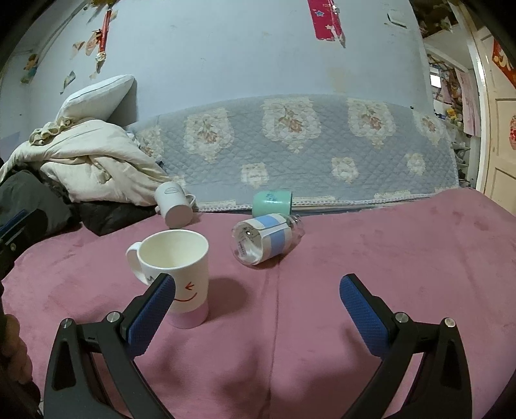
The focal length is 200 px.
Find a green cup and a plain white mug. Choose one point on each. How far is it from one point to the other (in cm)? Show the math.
Green cup: pixel (272, 203), depth ~ 44.7 cm
Plain white mug: pixel (174, 205), depth ~ 43.1 cm
Gap across the image ~ 22.7 cm
Depth gap = 44.7 - 43.1 = 1.6 cm
Distance = sqrt(gap across the image**2 + depth gap**2) = sqrt(22.7**2 + 1.6**2) = 22.8 cm
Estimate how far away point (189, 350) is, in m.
0.181
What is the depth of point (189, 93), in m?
0.674
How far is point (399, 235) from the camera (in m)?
0.347
